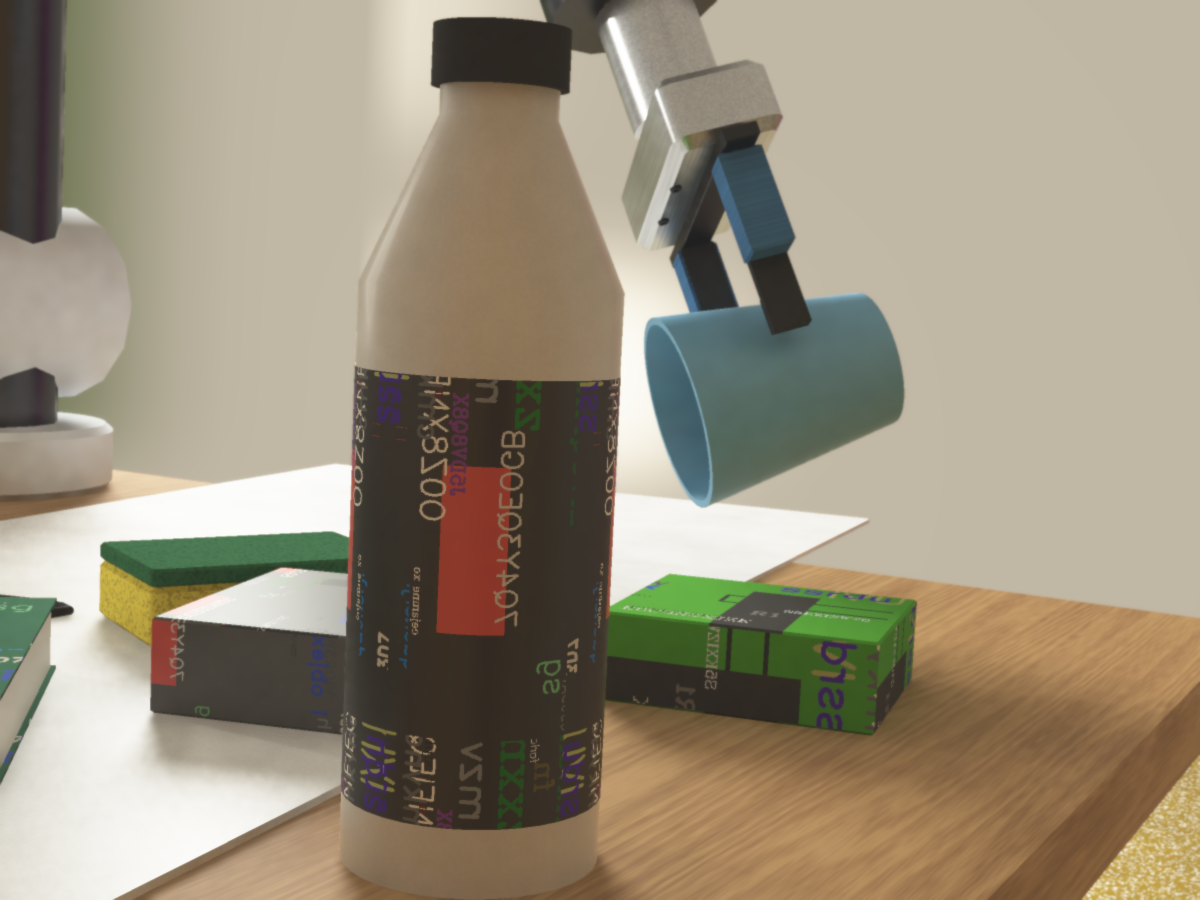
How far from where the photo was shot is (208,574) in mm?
561

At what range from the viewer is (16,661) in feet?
1.447

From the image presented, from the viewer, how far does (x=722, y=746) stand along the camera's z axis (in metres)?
0.482

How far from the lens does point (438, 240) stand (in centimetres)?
34.9

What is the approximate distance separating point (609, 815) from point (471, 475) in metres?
0.112

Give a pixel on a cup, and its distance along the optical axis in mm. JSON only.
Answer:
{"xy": [767, 390], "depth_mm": 661}

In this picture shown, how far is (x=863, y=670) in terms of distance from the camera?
0.499 m

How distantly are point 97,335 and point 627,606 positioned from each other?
49.0 centimetres

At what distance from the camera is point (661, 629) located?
51.8cm

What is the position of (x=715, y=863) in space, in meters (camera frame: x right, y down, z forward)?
(0.026, 0.094, 0.386)

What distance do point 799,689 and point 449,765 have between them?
17.7cm

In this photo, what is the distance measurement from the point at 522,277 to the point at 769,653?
20.0 centimetres

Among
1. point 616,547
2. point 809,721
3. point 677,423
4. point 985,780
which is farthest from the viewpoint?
point 616,547

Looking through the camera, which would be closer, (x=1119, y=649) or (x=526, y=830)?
(x=526, y=830)

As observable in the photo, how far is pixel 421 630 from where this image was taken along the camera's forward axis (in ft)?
1.158

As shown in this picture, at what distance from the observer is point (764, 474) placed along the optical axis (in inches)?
26.75

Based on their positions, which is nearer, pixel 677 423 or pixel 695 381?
pixel 695 381

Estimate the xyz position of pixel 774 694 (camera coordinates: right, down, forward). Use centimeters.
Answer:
(5.2, 7.3, 50.8)
